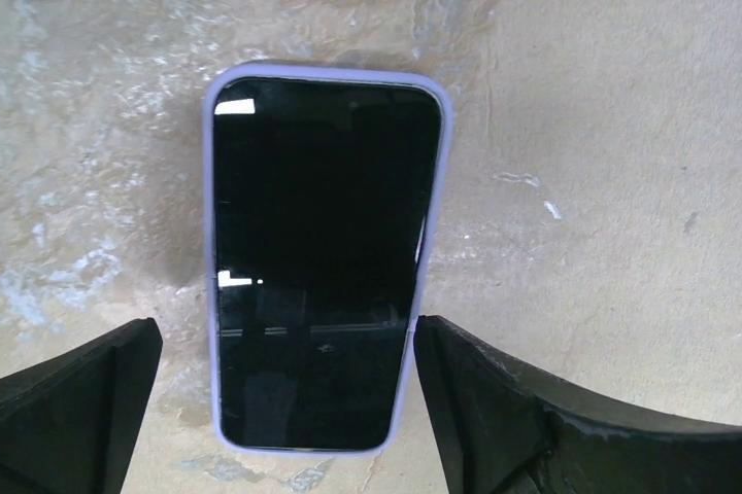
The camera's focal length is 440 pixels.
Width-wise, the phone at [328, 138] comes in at 2.9 inches.
